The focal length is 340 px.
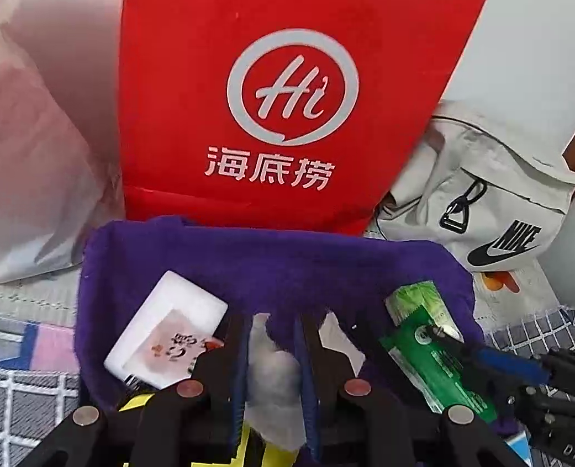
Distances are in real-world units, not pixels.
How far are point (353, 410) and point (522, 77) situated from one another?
49.7cm

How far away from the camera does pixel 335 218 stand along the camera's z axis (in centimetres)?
30.1

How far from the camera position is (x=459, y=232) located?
329mm

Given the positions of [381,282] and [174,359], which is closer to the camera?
[174,359]

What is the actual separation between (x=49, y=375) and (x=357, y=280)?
27.2 centimetres

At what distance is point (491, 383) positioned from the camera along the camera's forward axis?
0.546 ft

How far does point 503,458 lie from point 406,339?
0.757 ft

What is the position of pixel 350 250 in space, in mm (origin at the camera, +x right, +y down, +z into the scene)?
(57, 15, 304)

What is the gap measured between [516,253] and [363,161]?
278 millimetres

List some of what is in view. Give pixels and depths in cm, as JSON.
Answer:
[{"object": "red paper bag", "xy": [277, 75], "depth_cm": 19.3}, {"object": "white crumpled tissue", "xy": [274, 384], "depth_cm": 10.7}, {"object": "purple towel", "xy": [277, 263], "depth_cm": 28.9}, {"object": "white tissue pack", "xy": [166, 334], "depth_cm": 18.2}]

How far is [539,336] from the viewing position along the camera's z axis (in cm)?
35.7

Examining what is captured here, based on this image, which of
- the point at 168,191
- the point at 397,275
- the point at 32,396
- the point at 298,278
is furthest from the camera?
the point at 397,275

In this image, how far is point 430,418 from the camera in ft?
0.226

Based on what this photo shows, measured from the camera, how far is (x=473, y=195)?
0.314 meters

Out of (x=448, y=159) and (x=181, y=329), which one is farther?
(x=448, y=159)

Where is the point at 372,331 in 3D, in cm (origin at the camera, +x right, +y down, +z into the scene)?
(7.5, 8.6, 28.3)

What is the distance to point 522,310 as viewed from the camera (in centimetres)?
37.9

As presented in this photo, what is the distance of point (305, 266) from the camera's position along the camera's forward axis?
0.979 ft
